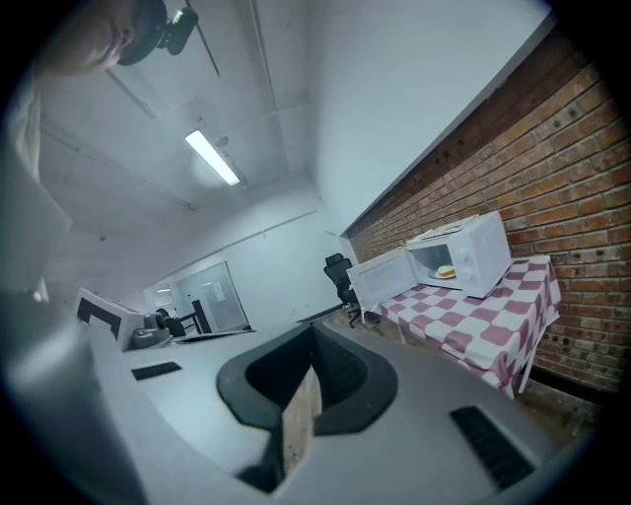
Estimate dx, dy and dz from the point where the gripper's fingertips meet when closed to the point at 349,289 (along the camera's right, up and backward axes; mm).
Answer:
(518, -529, -2097)

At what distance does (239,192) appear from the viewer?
309.9cm

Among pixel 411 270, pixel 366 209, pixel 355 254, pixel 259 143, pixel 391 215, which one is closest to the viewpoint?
pixel 411 270

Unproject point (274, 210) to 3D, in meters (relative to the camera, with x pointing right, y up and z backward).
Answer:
(-0.894, 0.882, -3.105)

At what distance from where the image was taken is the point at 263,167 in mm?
2621

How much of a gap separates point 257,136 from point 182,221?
9.654ft

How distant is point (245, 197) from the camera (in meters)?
3.100

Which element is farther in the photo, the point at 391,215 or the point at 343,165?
the point at 343,165

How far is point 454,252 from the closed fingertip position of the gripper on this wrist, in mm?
651

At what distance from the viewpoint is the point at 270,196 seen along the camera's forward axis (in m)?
3.113

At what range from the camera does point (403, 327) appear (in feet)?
1.842

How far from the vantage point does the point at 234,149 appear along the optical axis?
74.80 inches

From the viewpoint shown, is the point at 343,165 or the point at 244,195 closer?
the point at 343,165

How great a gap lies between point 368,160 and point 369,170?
0.279ft

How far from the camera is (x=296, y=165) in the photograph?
9.402ft

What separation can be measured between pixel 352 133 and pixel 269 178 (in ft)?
7.998

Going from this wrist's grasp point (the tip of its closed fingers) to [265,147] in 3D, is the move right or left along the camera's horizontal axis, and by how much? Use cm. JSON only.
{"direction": "left", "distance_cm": 83.6}

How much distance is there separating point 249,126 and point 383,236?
230.6 cm

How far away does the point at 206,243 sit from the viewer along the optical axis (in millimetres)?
3054

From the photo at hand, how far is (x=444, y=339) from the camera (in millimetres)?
336

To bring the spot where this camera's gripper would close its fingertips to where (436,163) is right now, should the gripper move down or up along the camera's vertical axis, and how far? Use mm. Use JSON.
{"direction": "up", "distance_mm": 573}

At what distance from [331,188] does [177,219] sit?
3869 millimetres

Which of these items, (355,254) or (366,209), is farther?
(355,254)

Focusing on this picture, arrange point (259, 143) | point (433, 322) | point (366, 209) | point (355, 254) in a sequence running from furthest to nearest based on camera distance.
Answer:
point (355, 254)
point (259, 143)
point (366, 209)
point (433, 322)

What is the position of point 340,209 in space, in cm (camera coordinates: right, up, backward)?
(39.3, 66.5, -231.2)

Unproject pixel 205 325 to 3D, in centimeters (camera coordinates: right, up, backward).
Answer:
(-256.2, -173.5, -279.1)

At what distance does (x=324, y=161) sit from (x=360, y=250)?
1.573 meters
